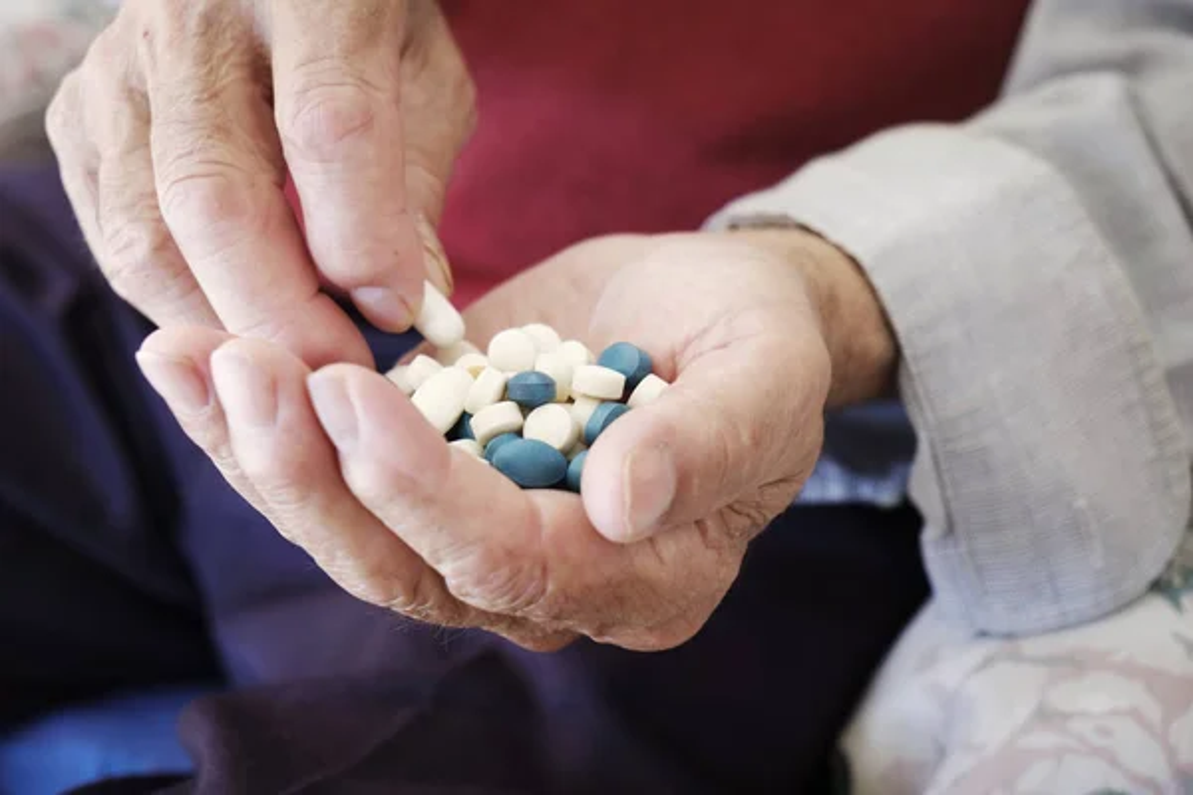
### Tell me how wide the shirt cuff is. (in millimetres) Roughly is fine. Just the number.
66

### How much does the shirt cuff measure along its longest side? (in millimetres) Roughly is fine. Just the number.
137

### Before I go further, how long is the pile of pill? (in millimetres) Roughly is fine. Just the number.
62

